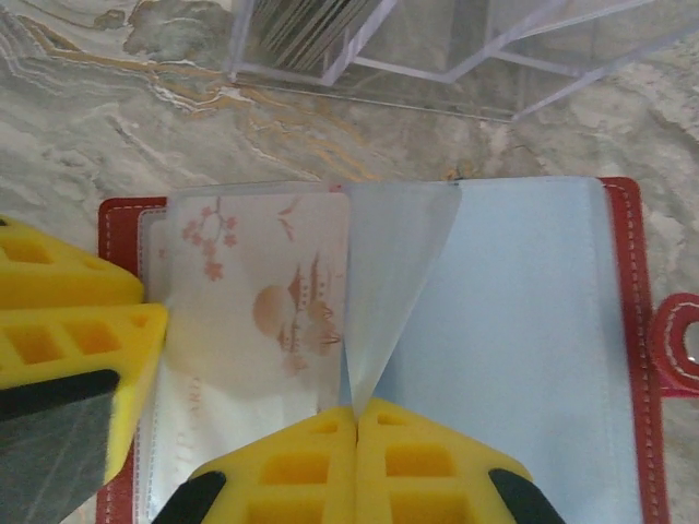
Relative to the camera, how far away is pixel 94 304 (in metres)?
0.110

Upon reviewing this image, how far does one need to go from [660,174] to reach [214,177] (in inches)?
5.59

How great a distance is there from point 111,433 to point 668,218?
0.546 ft

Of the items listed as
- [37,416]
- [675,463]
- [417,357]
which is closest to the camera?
[37,416]

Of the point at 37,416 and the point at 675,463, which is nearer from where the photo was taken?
the point at 37,416

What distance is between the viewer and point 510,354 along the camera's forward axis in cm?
11.1

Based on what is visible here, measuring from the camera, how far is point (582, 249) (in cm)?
11.4

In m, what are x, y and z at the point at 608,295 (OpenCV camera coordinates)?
(0.070, 0.009, 0.115)

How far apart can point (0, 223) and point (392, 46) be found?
12.1 cm

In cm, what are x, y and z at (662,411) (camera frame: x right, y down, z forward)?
(9.1, 4.4, 12.4)

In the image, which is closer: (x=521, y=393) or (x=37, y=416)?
(x=37, y=416)

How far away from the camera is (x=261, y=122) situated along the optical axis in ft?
0.438

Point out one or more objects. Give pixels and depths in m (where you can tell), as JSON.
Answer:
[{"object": "clear acrylic box", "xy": [437, 56]}, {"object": "card holder", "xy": [629, 329], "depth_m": 0.121}]

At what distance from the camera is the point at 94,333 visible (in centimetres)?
9.5

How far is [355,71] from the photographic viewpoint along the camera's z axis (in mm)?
135

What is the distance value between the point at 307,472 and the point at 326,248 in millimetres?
53

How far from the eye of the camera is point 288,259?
11.0cm

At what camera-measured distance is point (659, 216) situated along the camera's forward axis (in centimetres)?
13.5
